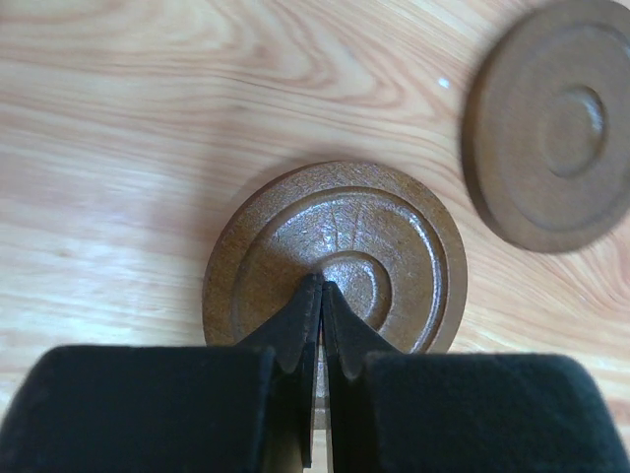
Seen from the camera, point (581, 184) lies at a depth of 17.8 cm.
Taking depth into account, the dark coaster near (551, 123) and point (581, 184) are 3.4 cm apart.
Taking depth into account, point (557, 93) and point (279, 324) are 15.6 cm apart.
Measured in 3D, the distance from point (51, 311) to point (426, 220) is 13.8 cm.
